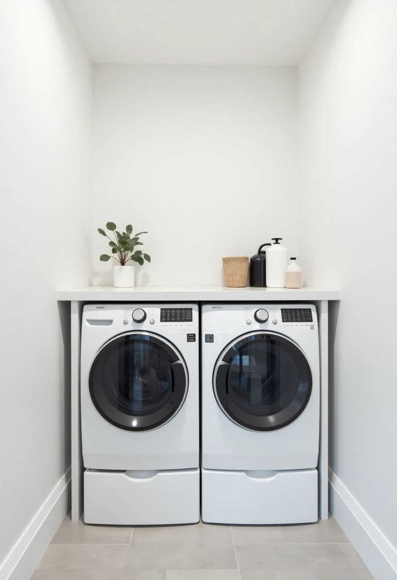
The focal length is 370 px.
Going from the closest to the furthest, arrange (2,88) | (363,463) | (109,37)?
(2,88) < (363,463) < (109,37)

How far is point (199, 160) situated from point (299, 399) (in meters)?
1.61

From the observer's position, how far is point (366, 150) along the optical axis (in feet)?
5.04

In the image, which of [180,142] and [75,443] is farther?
[180,142]

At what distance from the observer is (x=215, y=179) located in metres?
2.47

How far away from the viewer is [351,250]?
1.67m

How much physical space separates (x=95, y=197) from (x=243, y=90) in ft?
3.93

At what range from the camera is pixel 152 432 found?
5.62ft

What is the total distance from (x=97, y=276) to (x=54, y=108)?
1.05 meters

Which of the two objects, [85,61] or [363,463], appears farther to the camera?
[85,61]

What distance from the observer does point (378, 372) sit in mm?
1438

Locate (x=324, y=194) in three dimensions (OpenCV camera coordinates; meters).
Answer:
(0.67, -0.51, 2.00)

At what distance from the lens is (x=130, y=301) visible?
1.81 metres

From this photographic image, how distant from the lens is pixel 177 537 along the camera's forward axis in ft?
5.38

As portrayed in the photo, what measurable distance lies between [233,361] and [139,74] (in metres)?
1.95

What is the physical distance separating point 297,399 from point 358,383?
274 millimetres

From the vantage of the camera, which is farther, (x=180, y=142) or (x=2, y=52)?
(x=180, y=142)

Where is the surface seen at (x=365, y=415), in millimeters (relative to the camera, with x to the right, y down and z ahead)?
(688, 517, 1536)

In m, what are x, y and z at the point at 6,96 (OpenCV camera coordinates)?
(-0.66, -0.66, 1.28)

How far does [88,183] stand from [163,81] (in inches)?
33.1

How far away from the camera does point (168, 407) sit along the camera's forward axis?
168 centimetres

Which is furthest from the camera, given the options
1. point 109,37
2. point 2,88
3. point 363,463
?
point 109,37

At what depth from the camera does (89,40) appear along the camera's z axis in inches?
85.4
